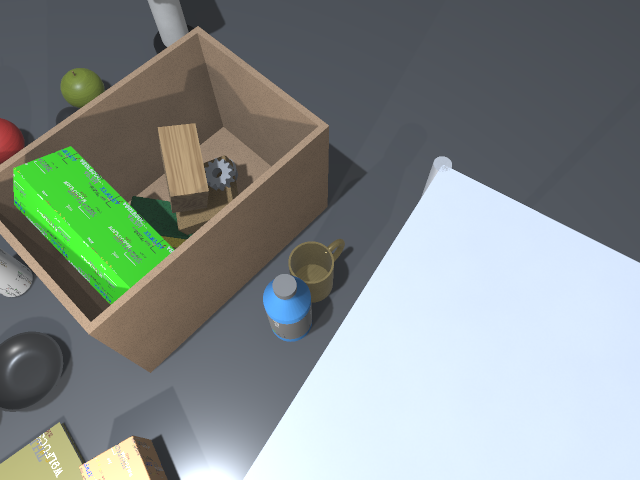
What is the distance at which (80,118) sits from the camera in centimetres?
68.2

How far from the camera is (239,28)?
3.428ft

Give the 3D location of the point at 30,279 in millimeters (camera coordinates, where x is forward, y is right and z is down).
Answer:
(805, -453, 62)

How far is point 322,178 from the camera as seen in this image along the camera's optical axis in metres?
0.771

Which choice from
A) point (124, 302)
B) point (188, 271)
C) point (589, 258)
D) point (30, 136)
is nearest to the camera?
point (589, 258)

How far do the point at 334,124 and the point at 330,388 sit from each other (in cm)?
78.1

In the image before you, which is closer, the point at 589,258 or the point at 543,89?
the point at 589,258

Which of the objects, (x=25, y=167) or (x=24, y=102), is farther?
(x=24, y=102)

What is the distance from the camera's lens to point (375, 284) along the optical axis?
9.05 inches

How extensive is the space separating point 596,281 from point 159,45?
0.946 m

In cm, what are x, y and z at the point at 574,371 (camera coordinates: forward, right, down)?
(21.3, 10.6, 5.5)

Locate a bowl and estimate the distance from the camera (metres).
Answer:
[28,370], 0.752 metres

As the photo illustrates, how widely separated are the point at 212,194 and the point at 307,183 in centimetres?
14.6

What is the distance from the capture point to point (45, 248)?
2.597ft

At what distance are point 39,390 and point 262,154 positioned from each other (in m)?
0.498

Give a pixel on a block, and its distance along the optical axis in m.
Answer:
(183, 167), 0.688 m

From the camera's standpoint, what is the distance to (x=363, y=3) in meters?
1.074

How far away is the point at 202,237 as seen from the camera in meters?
0.607

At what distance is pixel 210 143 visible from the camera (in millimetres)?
922
